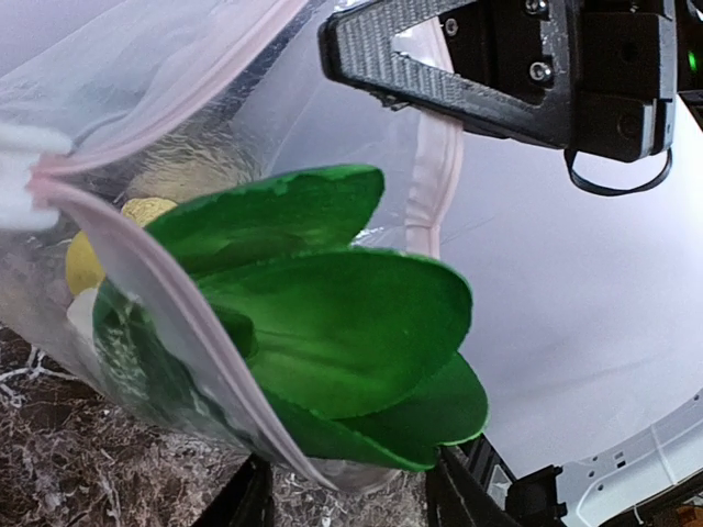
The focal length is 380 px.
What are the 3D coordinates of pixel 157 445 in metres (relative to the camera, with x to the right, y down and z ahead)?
(-0.134, 0.131, 0.229)

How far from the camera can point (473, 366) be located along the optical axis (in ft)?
1.728

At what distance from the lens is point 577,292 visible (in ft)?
1.436

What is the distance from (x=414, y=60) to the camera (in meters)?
0.085

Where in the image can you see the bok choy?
[352, 329]

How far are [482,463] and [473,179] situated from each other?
0.414m

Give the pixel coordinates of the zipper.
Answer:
[185,288]

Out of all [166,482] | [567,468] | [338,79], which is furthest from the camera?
[567,468]

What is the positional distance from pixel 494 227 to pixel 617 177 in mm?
186

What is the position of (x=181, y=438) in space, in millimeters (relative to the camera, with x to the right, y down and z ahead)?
(-120, 131, 245)

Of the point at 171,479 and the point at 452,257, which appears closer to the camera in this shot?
the point at 171,479

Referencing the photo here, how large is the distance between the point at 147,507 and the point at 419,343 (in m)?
0.227

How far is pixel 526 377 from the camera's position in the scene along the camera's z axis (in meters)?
0.488

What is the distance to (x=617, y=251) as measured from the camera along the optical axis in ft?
1.320

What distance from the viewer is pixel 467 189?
0.493 metres

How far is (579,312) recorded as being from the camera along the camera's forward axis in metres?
0.440

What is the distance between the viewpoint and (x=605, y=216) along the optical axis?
0.404 meters

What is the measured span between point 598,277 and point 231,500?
20.02 inches

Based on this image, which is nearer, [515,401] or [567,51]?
[567,51]
